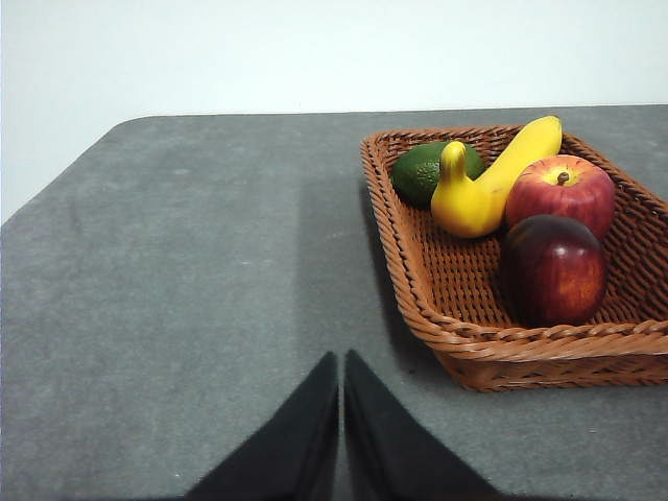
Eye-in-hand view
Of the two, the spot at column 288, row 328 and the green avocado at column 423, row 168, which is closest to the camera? spot at column 288, row 328
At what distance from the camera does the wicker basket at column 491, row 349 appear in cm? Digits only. 20.9
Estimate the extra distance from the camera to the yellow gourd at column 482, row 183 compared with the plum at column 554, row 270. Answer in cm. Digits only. 9.4
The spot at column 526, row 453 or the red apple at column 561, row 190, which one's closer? spot at column 526, row 453
